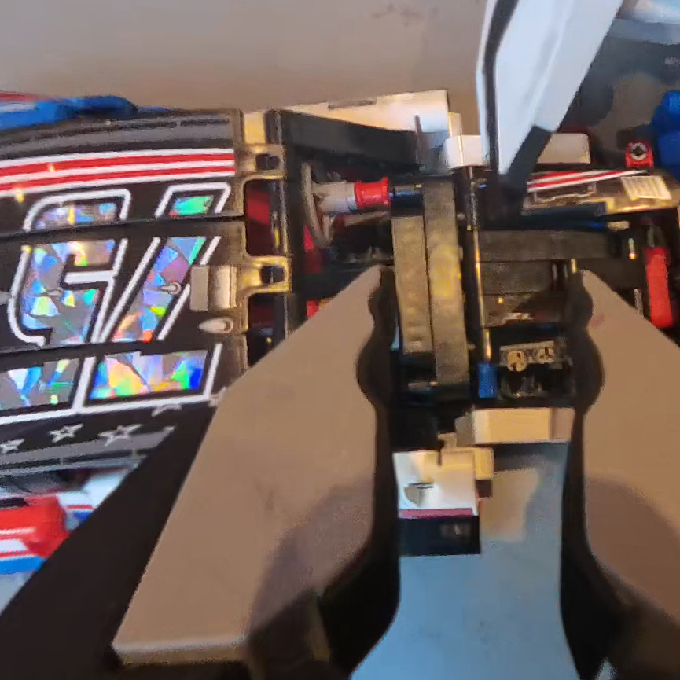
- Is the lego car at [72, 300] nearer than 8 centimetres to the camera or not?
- No
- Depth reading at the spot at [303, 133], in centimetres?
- 14.9 centimetres
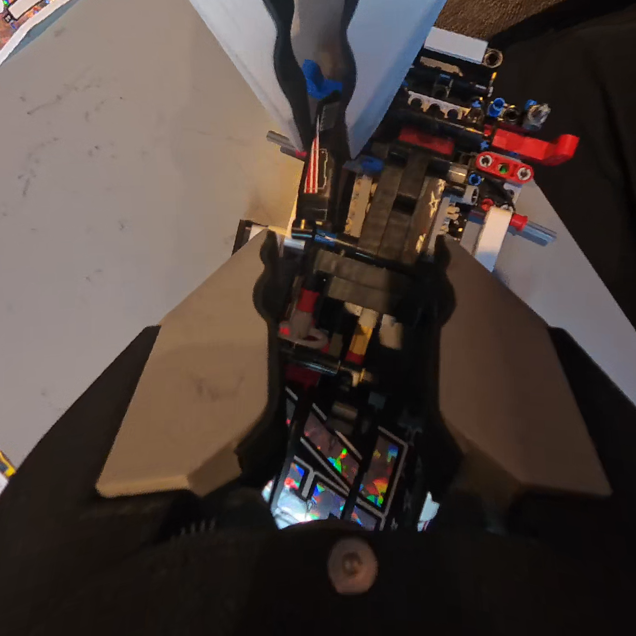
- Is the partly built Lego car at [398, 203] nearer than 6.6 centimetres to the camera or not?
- No
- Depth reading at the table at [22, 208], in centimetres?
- 22.4 centimetres
